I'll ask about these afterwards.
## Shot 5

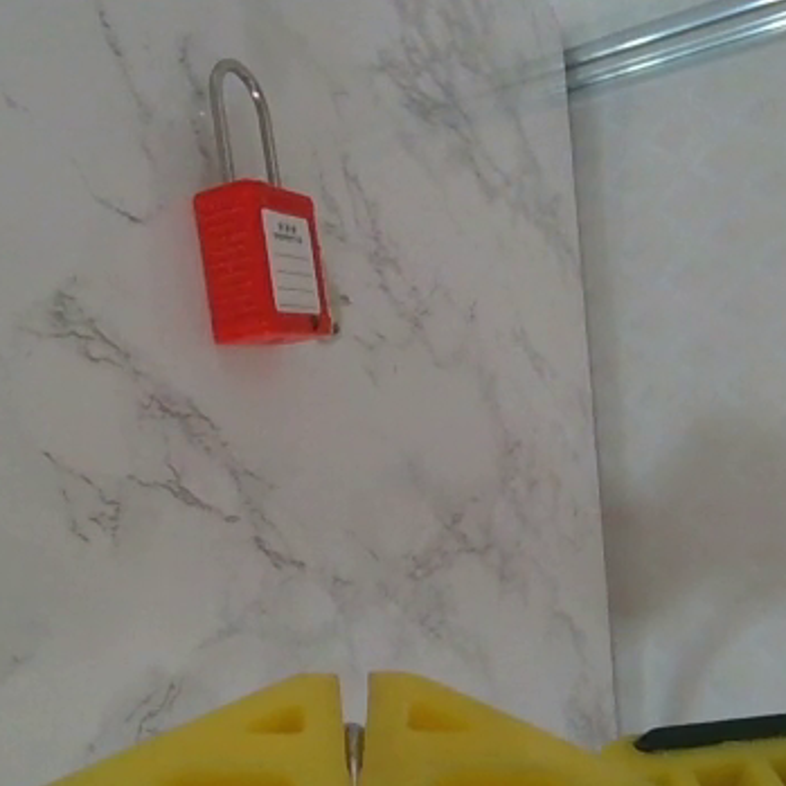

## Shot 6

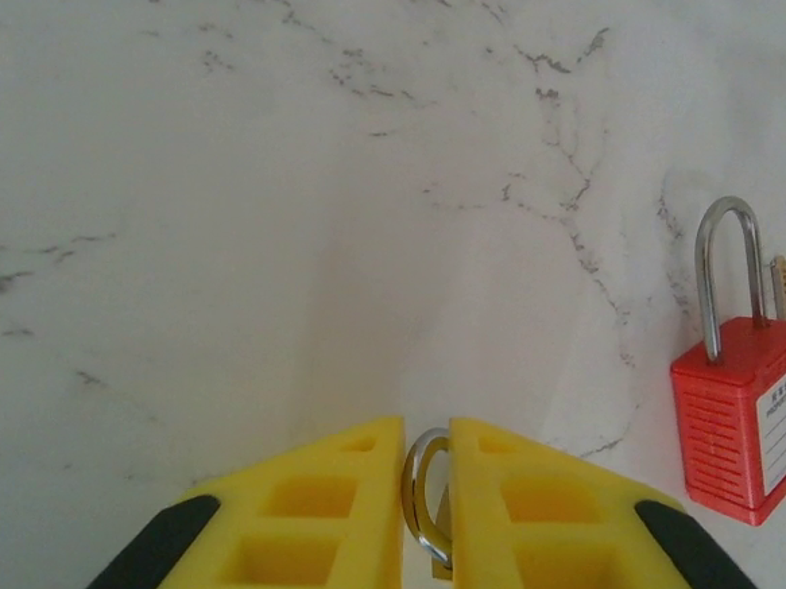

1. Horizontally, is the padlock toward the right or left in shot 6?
right
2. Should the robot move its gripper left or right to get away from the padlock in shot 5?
right
